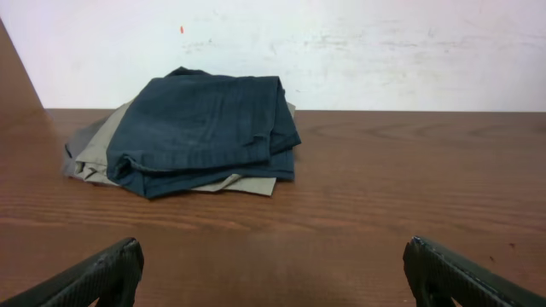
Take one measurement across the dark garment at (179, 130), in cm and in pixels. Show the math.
Real size ≈ 25.2 cm
Edges: (111, 139), (290, 116)
Size in pixels = √((290 - 111)² + (139 - 116)²) = 180 px
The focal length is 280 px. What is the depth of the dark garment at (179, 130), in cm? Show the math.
Distance from the camera = focal length · real size / size in pixels = 280 · 25.2 / 180 = 39.2 cm
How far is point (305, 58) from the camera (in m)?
0.56
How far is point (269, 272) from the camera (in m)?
0.27
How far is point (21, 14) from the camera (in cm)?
53.0
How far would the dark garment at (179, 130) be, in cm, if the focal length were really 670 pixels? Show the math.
Distance from the camera = focal length · real size / size in pixels = 670 · 25.2 / 180 = 93.8 cm
